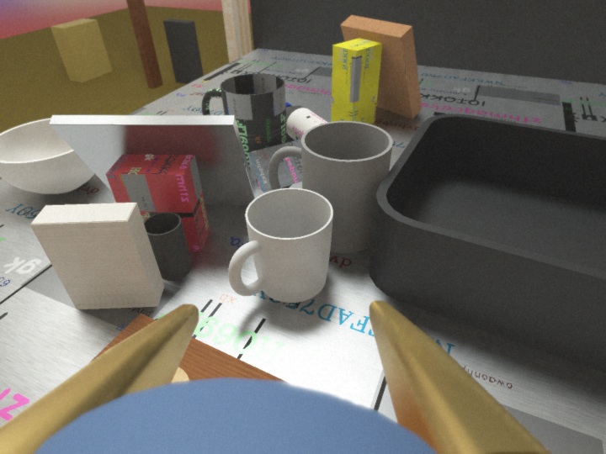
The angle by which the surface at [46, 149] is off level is 61°.
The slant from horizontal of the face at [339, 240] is 90°.
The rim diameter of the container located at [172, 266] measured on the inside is 0.030 m.
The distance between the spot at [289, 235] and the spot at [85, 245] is 0.171 m.
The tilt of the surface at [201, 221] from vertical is 0°.
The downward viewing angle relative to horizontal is 38°.
